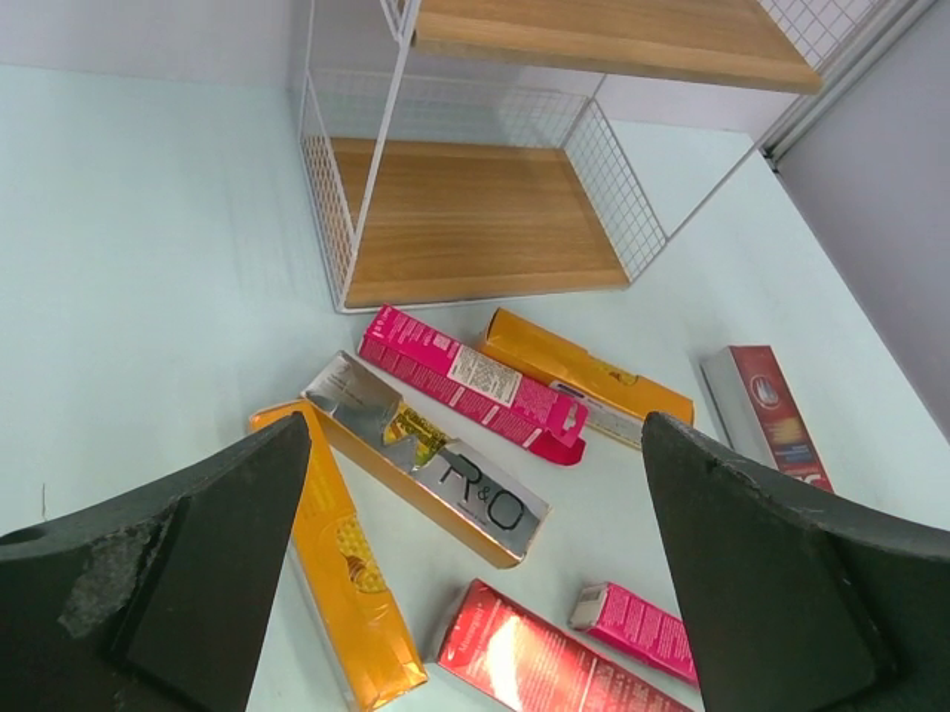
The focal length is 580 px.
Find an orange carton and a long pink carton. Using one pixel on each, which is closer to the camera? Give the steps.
Orange carton: pixel (364, 626), depth ≈ 32.6 cm
Long pink carton: pixel (529, 414), depth ≈ 44.7 cm
Depths: 32.6 < 44.7
Answer: orange carton
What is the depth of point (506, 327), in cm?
46.4
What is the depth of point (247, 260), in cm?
46.7
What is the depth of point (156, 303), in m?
0.424
